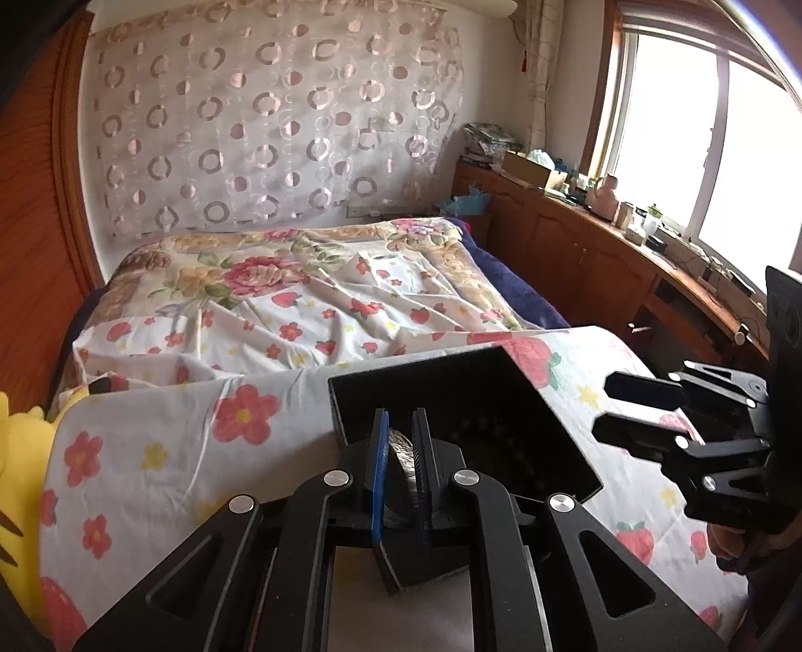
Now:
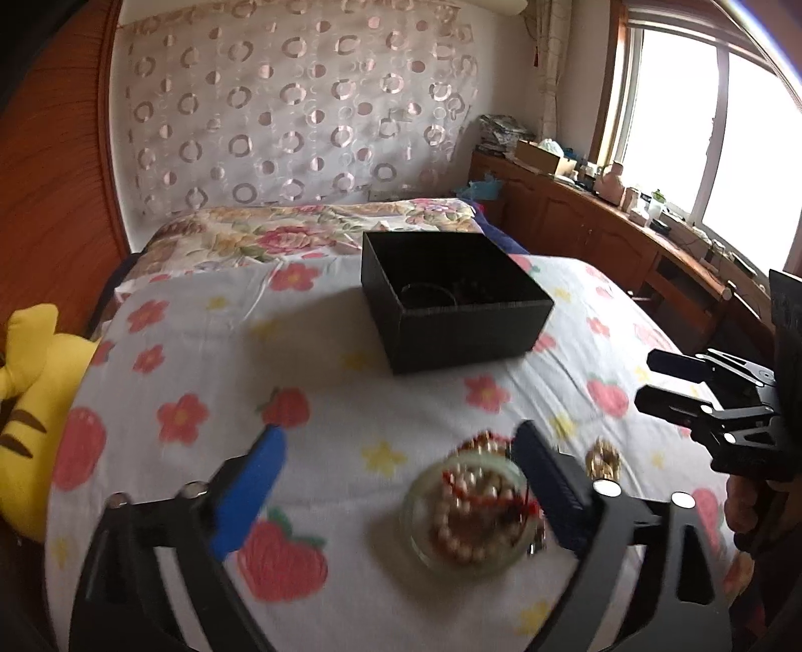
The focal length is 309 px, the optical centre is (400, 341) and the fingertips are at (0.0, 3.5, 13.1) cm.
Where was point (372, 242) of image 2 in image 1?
[336, 391]
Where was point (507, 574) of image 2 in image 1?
out of view
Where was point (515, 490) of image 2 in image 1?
out of view
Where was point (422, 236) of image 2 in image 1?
[408, 368]
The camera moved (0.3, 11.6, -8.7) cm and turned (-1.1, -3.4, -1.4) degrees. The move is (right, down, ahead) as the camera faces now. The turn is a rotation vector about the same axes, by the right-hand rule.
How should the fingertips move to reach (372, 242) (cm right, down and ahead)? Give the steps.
Match in image 1: (336, 391)
Lens distortion: small
With the camera's turn undone = (336, 391) rotated by (1.1, 3.4, 1.4) degrees = (354, 383)
Parallax in y = 383 − 242 = 141 px
Pixels from centre = 383 − 341 = 42 px
Depth = (focal length × move down − pixels from centre × move ahead) / parallax = (309 × 11.6 − 42 × (-8.7)) / 141 = (3584.4 − (-365.4)) / 141 = 3949.8 / 141 = 28.0 cm
Right of the camera ≈ -2.6 cm
Down from the camera ≈ -9.2 cm
From the fingertips = (right, down, depth) − fingertips = (-2.6, -9.2, 28.0) − (0.0, 3.5, 13.1) = (-2.6, -12.7, 14.9) cm
Between the fingers? no
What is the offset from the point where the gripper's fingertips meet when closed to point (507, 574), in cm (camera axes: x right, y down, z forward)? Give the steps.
Match in image 1: out of view, so can't triangulate
Estimated depth ≈ 12.5 cm
Right of the camera ≈ 5.8 cm
Down from the camera ≈ 12.6 cm
From the fingertips = (right, down, depth) − fingertips = (5.8, 12.6, 12.5) − (0.0, 3.5, 13.1) = (5.8, 9.1, -0.6) cm
Between the fingers? no
